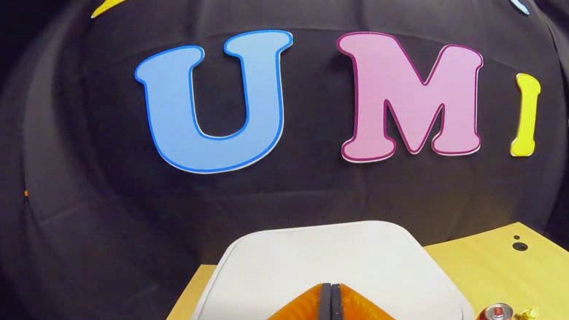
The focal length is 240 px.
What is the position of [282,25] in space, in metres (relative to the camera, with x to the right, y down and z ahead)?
(-0.020, -0.303, 0.390)

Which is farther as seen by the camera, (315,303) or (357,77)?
(357,77)

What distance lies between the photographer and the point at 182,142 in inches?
18.06

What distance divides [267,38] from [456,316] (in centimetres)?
51.5

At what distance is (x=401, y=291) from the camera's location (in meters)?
0.14

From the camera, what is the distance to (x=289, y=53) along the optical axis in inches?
16.03

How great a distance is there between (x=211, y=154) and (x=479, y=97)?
0.63 m

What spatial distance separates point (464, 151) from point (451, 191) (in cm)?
12.5

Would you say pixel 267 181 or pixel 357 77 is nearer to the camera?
pixel 357 77

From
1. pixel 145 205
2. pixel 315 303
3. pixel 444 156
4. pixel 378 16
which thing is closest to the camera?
pixel 315 303

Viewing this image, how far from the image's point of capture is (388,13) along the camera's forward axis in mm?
365

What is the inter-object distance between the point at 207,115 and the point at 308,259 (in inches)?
14.20

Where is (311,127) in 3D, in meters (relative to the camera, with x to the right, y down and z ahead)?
(0.052, -0.074, 0.451)

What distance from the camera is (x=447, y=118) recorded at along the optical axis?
41.8 centimetres

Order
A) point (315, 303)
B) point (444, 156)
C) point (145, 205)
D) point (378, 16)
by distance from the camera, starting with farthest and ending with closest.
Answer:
point (145, 205), point (444, 156), point (378, 16), point (315, 303)

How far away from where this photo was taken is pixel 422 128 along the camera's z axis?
1.418 ft

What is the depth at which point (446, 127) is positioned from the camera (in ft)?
1.40

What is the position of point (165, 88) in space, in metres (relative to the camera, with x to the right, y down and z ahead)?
(-0.253, -0.172, 0.419)

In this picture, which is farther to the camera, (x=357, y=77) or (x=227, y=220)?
(x=227, y=220)

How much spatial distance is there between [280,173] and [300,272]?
0.30 m

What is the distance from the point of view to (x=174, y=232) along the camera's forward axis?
1.800 ft

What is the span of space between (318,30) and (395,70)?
6.95 inches

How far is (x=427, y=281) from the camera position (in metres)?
0.14
